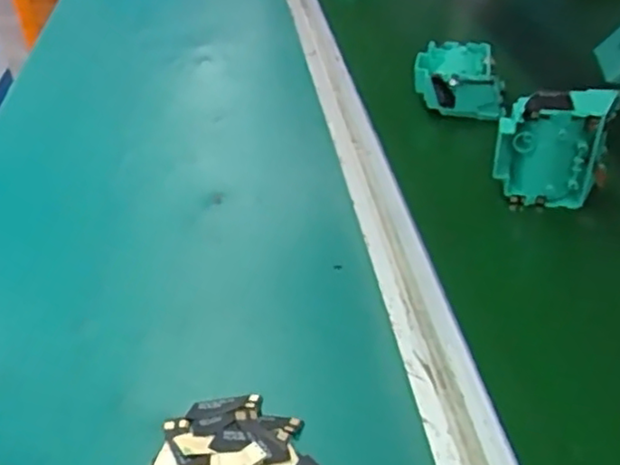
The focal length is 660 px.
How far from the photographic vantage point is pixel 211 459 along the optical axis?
0.988 feet

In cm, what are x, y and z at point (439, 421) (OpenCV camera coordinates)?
(6.3, 9.2, 32.1)

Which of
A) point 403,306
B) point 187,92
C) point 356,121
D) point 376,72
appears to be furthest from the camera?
point 376,72

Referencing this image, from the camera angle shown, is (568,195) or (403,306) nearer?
(403,306)

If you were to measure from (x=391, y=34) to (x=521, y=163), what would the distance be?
0.582 metres

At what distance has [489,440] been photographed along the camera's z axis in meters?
0.314

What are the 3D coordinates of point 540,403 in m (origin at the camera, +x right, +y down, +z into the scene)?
(0.185, 0.137, 0.531)

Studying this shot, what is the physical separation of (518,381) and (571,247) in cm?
13.2

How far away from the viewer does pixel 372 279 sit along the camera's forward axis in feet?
1.337

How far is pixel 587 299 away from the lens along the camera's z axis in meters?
0.473

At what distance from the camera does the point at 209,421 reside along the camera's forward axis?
1.058ft

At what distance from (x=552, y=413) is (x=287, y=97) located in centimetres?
35.4

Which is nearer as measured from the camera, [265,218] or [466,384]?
[466,384]

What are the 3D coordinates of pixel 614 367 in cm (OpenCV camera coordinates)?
(22.9, 10.2, 49.7)

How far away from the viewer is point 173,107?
1.982 feet

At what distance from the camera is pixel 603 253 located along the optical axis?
1.483 feet

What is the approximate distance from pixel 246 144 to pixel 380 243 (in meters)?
0.164

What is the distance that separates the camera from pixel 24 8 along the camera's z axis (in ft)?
8.222

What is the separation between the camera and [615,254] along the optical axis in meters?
0.451

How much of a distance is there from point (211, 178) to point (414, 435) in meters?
0.260

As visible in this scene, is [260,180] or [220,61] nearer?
[260,180]

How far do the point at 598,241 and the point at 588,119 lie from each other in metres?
0.085

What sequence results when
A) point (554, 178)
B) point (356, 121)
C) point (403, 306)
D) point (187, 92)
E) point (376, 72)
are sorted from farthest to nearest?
point (376, 72), point (187, 92), point (356, 121), point (554, 178), point (403, 306)
